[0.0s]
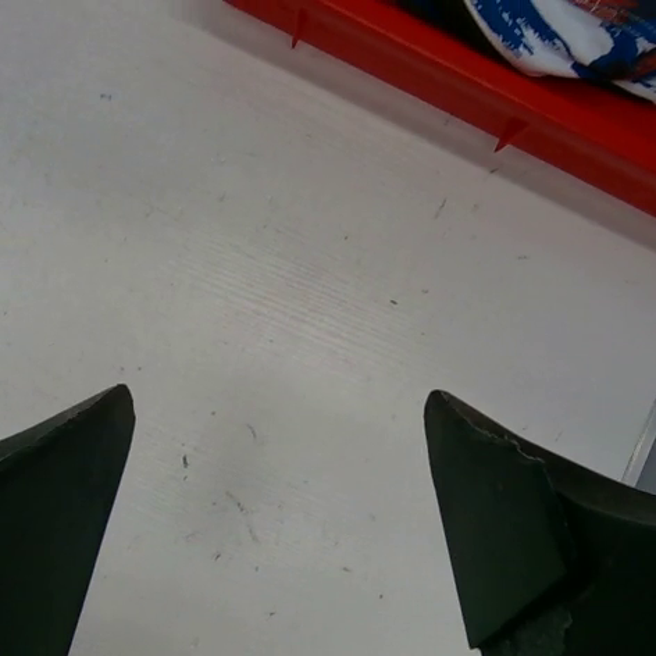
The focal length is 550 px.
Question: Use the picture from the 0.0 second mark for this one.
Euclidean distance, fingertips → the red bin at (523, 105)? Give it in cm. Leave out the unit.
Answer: 24.0

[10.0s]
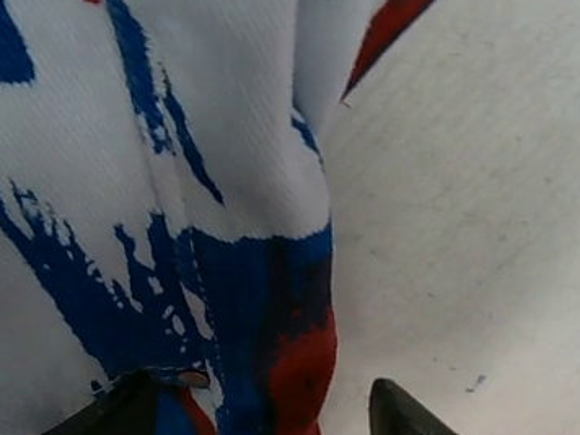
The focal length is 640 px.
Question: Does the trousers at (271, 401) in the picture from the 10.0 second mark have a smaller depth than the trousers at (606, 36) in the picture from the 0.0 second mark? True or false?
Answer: true

